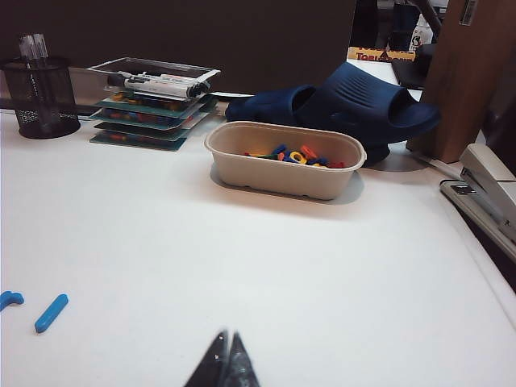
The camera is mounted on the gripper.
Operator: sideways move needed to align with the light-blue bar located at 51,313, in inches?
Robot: Left: 6 inches.
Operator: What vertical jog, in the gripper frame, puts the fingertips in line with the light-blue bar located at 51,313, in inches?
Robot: Down: 5 inches.
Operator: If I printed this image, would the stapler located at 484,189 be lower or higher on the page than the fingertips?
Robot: Higher.
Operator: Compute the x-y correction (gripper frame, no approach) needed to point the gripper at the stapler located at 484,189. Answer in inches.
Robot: Right: 10 inches, then down: 5 inches.
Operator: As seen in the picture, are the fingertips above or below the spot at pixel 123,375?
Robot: Above.
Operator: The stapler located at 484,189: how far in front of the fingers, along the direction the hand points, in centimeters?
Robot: 29 centimeters.
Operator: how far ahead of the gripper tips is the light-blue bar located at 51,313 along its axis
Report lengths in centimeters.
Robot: 11 centimeters.
